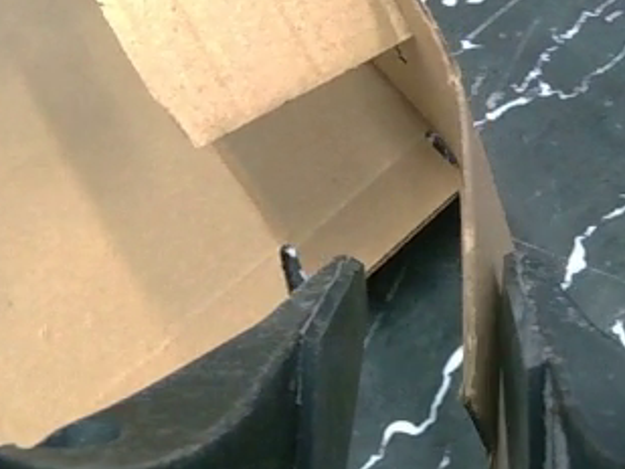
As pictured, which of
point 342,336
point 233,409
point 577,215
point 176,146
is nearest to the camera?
point 233,409

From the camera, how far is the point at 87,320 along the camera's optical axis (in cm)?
25.7

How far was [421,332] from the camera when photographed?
8.52 inches

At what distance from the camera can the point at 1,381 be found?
26.0 cm

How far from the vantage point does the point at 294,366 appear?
9.9 centimetres

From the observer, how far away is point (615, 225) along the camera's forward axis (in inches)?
8.11

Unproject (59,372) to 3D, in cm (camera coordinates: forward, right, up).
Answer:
(25.4, -6.6, -3.7)

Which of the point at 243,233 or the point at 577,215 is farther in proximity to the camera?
the point at 243,233

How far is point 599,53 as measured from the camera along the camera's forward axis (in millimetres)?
225

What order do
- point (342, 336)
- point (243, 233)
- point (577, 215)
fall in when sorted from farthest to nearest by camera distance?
point (243, 233), point (577, 215), point (342, 336)

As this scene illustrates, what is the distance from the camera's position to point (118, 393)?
0.801 feet

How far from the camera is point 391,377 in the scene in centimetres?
21.6

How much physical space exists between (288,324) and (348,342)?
25 mm

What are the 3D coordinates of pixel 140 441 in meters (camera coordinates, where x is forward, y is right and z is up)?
(0.075, -0.013, -0.016)

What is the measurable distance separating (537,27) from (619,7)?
2.4 cm

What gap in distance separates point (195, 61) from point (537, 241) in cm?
9.9

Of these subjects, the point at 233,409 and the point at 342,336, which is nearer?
the point at 233,409

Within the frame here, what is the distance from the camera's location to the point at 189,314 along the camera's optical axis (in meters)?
0.24

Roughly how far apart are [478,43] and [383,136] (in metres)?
0.04

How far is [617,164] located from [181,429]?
162 mm

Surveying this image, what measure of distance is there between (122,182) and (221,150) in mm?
32

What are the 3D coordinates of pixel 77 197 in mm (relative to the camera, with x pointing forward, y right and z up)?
(275, -67, 12)

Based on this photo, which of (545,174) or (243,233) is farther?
(243,233)
